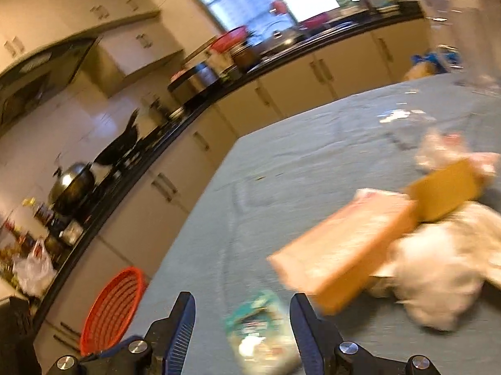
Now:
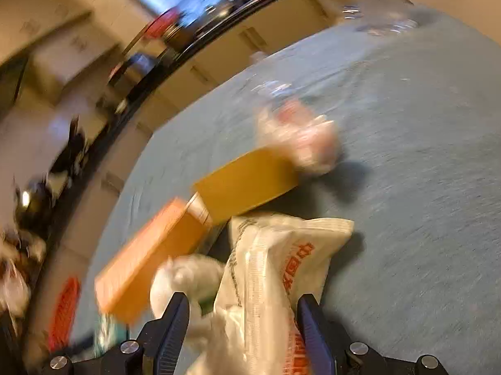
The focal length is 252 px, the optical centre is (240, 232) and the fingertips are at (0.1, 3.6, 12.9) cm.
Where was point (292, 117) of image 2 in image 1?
[456, 142]
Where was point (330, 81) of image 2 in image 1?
[453, 123]
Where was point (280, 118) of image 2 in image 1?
[444, 141]
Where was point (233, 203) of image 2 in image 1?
[442, 204]
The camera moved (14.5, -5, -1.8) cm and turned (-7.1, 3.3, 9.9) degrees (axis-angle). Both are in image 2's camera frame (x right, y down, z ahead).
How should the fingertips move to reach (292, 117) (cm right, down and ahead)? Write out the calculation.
In image 1: (456, 142)
Lens distortion: too large to triangulate
Depth by eye ≈ 16.6 cm
Right of the camera ≈ 3.8 cm
Down from the camera ≈ -8.4 cm
From the fingertips = (right, down, depth) - fingertips = (3.8, -8.4, 16.6) - (0.1, 3.6, 12.9) = (3.7, -12.0, 3.7) cm
Between the fingers? no
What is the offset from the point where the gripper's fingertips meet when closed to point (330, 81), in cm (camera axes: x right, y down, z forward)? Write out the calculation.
In image 1: (453, 123)
Lens distortion: too large to triangulate
Depth by eye ≈ 23.9 cm
Right of the camera ≈ 10.4 cm
Down from the camera ≈ -17.5 cm
From the fingertips = (right, down, depth) - fingertips = (10.4, -17.5, 23.9) - (0.1, 3.6, 12.9) = (10.3, -21.1, 11.0) cm
Between the fingers? no
